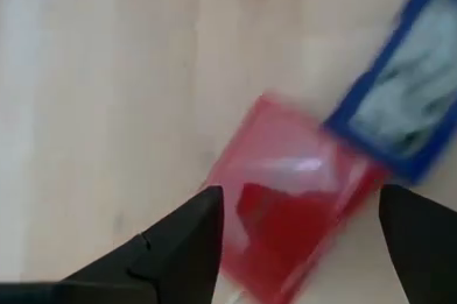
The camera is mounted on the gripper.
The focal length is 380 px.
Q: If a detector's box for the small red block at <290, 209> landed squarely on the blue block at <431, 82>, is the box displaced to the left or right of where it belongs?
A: right
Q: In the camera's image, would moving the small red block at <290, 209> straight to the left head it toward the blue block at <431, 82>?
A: no
